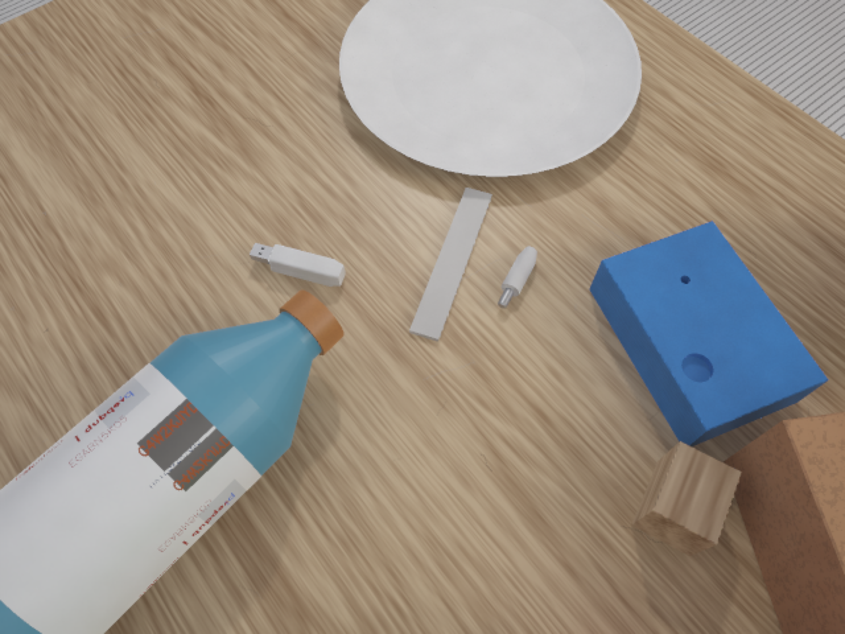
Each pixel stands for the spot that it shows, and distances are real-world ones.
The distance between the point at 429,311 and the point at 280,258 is 8.5 cm.
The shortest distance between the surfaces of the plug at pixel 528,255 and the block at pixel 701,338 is 3.2 cm.
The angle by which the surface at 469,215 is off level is 0 degrees.
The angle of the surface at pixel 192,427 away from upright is 67 degrees.
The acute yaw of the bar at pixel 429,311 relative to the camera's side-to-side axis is 71 degrees.
